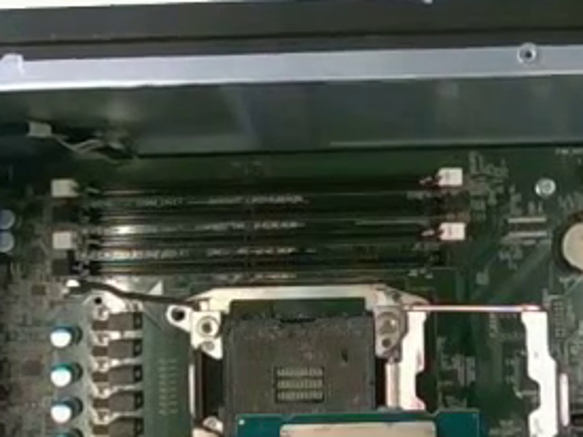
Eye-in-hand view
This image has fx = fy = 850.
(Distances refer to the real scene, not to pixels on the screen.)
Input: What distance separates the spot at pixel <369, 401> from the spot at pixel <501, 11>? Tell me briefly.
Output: roughly 0.181 meters
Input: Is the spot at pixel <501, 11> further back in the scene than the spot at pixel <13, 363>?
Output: No.
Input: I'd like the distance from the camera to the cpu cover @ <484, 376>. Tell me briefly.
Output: I'd say 0.325 meters.
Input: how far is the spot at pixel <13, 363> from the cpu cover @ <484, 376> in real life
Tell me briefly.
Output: Somewhere around 0.184 meters.
